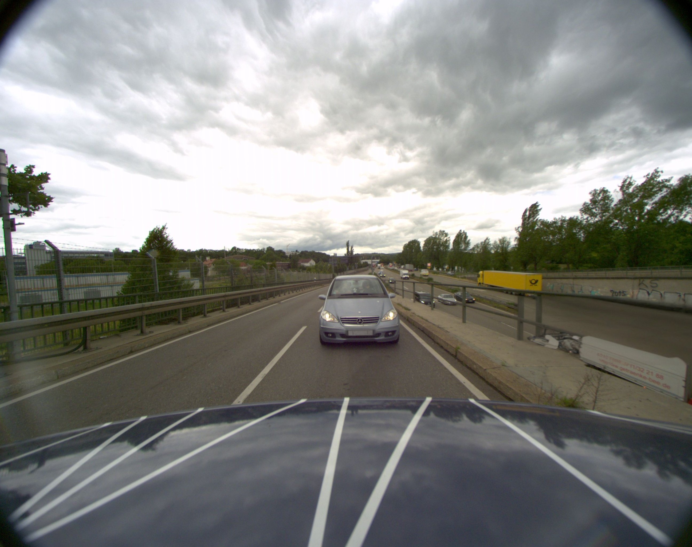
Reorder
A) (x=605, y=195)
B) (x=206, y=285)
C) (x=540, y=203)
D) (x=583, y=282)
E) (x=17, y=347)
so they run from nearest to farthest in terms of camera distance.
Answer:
(x=17, y=347) → (x=206, y=285) → (x=583, y=282) → (x=605, y=195) → (x=540, y=203)

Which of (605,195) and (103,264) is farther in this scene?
(605,195)

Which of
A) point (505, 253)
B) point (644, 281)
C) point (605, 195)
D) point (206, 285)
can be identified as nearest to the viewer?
point (206, 285)

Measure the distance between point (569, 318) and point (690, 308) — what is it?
978 inches

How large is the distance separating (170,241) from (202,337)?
21.8 ft

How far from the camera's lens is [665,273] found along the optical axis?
1243 inches

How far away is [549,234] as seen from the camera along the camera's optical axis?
5038 cm

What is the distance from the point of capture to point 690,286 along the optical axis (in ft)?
80.6

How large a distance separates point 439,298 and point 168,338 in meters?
36.4

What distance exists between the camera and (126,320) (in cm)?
568

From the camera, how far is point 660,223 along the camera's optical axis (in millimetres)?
38480

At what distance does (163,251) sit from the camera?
11.0 metres

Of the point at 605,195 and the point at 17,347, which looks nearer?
the point at 17,347

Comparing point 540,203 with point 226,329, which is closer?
point 226,329

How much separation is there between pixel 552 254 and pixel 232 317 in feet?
194

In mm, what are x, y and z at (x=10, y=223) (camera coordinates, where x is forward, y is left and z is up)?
(4066, 5632, 886)

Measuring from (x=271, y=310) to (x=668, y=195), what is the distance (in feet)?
205

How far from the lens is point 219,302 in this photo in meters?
9.62

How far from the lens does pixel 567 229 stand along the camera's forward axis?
4609cm

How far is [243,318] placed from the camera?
10.2m

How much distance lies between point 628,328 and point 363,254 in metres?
59.7

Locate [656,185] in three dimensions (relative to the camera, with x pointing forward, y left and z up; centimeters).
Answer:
(4068, -5170, 1516)

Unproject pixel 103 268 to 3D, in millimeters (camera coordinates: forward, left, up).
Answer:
(6211, 6224, 192)
